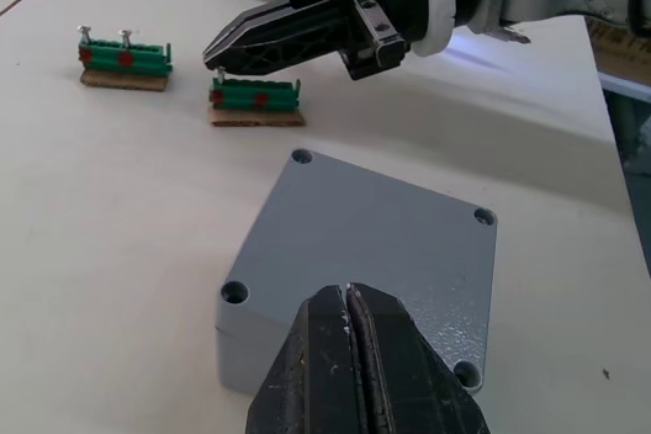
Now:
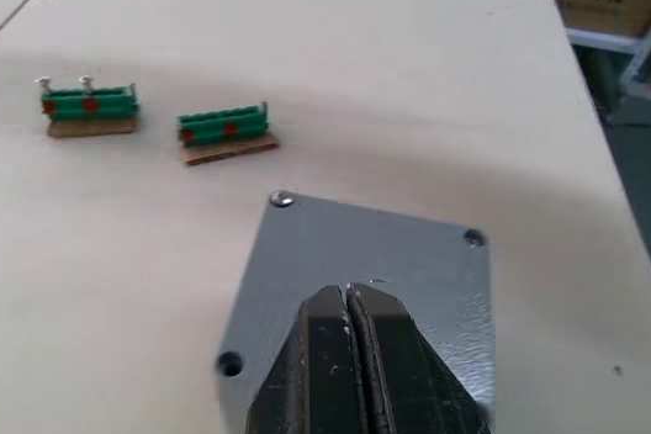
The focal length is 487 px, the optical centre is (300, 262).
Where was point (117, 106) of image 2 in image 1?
[152, 63]
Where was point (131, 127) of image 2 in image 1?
[163, 86]
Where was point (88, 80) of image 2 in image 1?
[126, 33]
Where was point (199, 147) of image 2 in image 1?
[227, 110]
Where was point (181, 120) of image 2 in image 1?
[214, 82]
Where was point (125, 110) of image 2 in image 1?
[159, 68]
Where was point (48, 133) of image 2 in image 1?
[81, 80]
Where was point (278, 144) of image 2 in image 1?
[304, 123]
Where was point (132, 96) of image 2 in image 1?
[167, 56]
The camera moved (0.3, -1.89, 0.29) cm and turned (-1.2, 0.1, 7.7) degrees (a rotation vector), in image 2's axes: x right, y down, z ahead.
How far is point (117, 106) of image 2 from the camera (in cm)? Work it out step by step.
Same point in image 1: (152, 63)
Lens distortion: small
With the camera's turn undone = (152, 63) rotated by (1.2, -0.1, -7.7) degrees = (124, 73)
Shift in y = 73 − 106 = -33 px
Pixels from centre = 73 − 262 = -189 px
Depth = (focal length × move down − pixels from centre × move ahead) ÷ shift = (487 × (-1.89) − (-189) × 0.29) ÷ (-33) = (-920.43 − (-54.81)) ÷ (-33) = -865.62 ÷ (-33) = 26.2 cm
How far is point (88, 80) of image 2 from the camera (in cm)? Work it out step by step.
Same point in image 1: (126, 33)
Lens distortion: small
With the camera's turn undone = (126, 33) rotated by (1.2, -0.1, -7.7) degrees = (93, 46)
Shift in y = 46 − 80 = -34 px
Pixels from centre = 46 − 262 = -216 px
Depth = (focal length × move down − pixels from centre × move ahead) ÷ shift = (487 × (-1.89) − (-216) × 0.29) ÷ (-34) = (-920.43 − (-62.64)) ÷ (-34) = -857.79 ÷ (-34) = 25.2 cm
